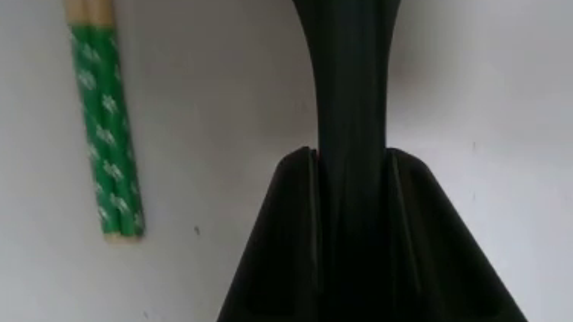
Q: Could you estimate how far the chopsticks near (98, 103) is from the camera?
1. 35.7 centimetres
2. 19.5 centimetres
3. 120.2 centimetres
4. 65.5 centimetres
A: 2
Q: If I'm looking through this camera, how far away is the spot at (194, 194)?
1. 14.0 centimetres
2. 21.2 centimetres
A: 2
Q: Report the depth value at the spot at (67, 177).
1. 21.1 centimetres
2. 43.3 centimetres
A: 1
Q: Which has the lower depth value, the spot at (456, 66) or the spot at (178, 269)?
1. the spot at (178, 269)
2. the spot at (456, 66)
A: 2
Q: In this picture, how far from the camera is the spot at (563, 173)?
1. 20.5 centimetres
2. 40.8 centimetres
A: 1
